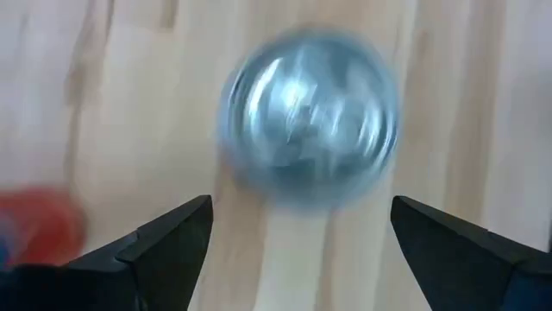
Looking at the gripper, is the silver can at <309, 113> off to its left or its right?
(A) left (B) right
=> (B)
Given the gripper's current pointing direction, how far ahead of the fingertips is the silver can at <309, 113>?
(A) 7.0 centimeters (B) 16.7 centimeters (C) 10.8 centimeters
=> (C)
